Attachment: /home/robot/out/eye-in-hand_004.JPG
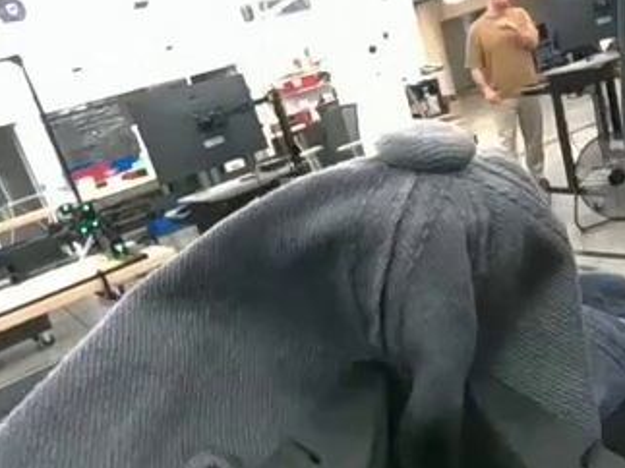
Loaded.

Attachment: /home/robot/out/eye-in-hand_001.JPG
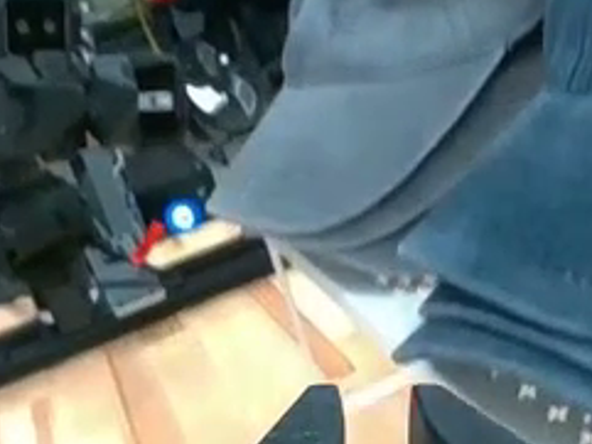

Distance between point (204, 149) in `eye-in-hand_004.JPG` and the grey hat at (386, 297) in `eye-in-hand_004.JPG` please 3262 millimetres.
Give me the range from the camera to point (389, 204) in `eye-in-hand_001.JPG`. 344 millimetres.
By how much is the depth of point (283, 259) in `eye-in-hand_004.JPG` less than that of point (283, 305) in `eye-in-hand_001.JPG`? 602 millimetres.
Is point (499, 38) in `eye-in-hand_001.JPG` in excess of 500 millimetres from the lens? No.
